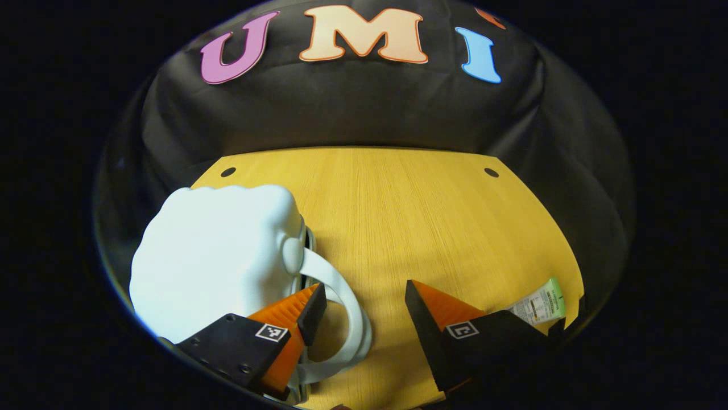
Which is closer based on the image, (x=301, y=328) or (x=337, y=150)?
(x=301, y=328)

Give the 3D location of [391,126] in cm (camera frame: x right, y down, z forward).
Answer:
(8.4, -27.8, 48.7)

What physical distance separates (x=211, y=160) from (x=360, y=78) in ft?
1.96

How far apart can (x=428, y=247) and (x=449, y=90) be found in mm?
495

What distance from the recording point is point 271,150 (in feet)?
1.75

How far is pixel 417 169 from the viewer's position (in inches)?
19.27

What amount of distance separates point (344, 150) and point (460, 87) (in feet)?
1.44

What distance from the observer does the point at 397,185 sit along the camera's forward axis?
43.0cm

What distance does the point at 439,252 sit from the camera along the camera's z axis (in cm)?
29.2

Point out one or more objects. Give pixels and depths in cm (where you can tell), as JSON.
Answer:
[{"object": "wooden worktop", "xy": [393, 217], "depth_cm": 35.2}, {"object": "skin care tube", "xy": [543, 305]}, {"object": "white suitcase", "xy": [216, 255]}]

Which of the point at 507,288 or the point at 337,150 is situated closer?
the point at 507,288

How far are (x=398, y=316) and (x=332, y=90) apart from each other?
56.4cm

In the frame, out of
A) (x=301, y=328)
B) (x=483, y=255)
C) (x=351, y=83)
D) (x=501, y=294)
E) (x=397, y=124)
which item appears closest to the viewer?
(x=301, y=328)

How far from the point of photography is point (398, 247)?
0.979 ft

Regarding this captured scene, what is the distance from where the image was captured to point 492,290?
0.750ft

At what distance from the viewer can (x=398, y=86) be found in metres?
0.38

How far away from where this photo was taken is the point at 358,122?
1.542ft

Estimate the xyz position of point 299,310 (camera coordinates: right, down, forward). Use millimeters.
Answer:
(-43, 78, 100)
